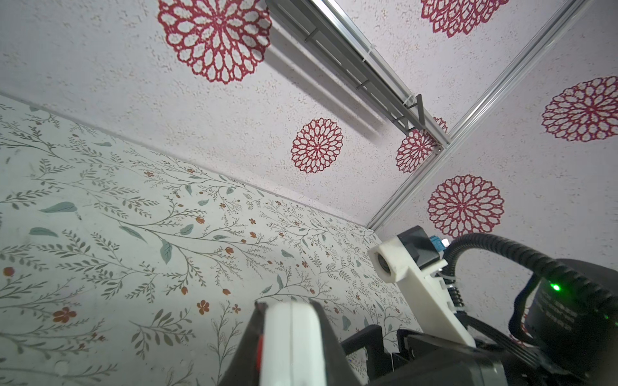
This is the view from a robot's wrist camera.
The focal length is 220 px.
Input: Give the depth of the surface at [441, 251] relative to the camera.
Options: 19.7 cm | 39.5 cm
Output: 19.7 cm
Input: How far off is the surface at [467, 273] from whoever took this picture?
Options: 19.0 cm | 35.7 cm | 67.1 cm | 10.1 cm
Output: 67.1 cm
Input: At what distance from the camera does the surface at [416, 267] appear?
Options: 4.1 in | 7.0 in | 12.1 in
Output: 7.0 in
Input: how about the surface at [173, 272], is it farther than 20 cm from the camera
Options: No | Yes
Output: Yes
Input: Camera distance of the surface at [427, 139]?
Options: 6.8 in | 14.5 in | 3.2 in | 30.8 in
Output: 30.8 in
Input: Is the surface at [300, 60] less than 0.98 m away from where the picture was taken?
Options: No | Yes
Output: Yes
